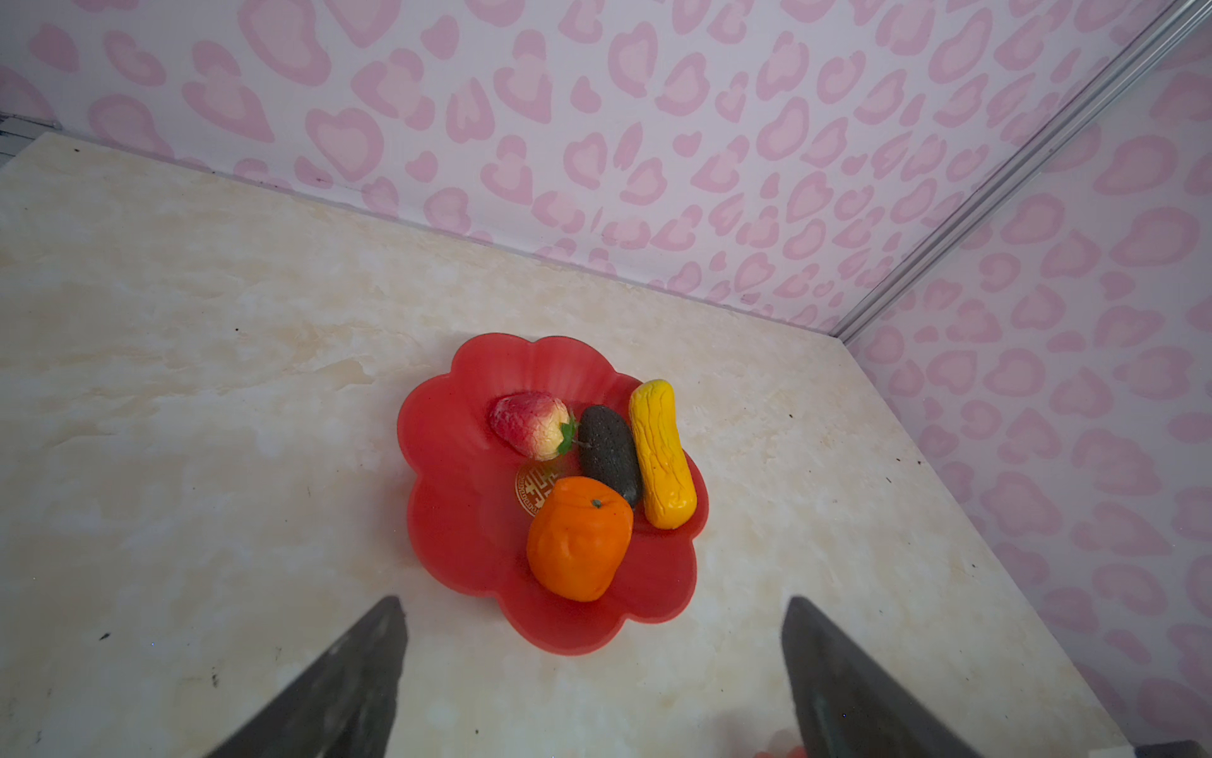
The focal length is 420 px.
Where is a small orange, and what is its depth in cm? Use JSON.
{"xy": [578, 538], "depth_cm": 27.5}
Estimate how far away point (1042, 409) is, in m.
0.62
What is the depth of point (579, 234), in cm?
60.4
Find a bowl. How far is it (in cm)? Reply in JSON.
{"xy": [477, 491], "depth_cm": 33.5}
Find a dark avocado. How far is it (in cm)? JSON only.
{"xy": [608, 446], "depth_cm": 36.2}
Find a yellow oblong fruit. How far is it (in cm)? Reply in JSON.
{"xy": [671, 498], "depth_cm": 34.0}
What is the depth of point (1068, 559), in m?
0.59
